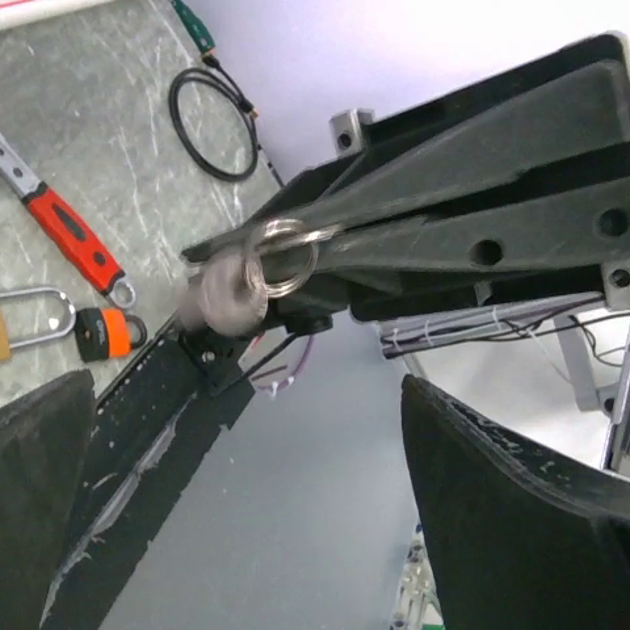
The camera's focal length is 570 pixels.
side-to-side offset of the key at (229, 297) from fingertips
Left 0.5 centimetres.
Along the approach vector, what's the offset from the TCP to the key at (229, 297)?
[A] 1.9 centimetres
[B] 3.4 centimetres
[C] 6.3 centimetres
A
